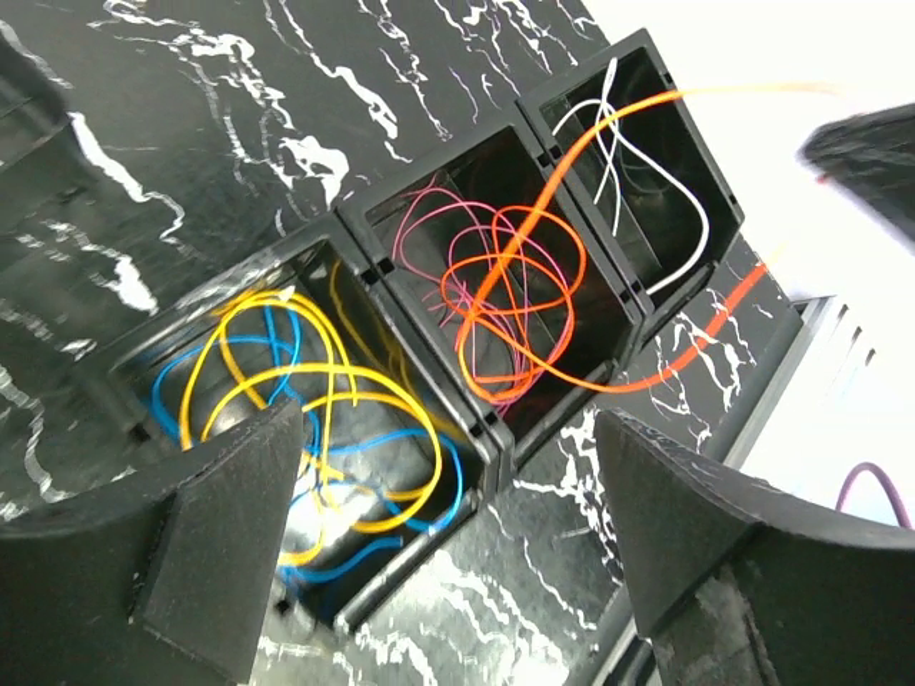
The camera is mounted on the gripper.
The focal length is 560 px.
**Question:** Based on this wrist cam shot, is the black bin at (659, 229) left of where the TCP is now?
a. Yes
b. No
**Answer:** b

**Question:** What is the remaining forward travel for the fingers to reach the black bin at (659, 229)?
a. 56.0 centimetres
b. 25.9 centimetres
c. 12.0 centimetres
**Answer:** b

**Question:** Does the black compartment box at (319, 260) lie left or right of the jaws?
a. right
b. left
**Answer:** b

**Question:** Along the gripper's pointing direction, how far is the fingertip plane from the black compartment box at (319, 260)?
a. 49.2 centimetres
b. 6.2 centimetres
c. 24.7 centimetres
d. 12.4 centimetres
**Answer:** d

